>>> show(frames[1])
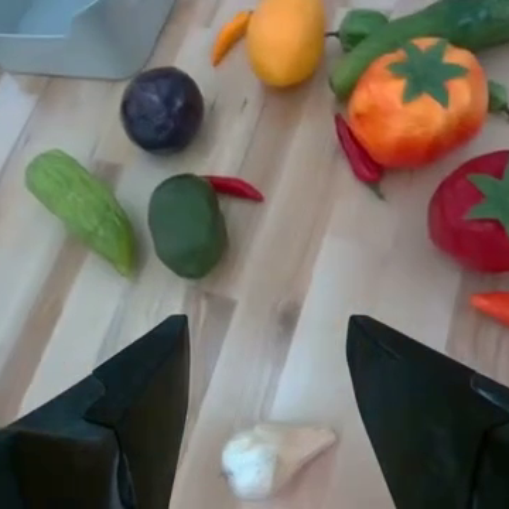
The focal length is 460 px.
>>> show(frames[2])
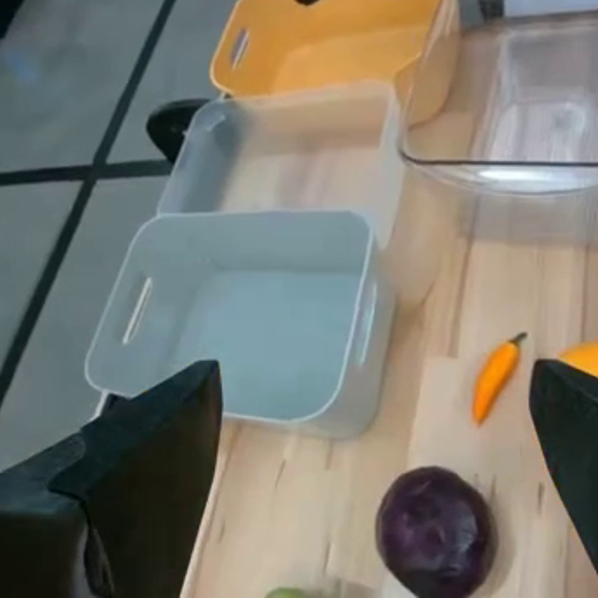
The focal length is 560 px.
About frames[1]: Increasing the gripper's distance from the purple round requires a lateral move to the right.
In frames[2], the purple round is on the right.
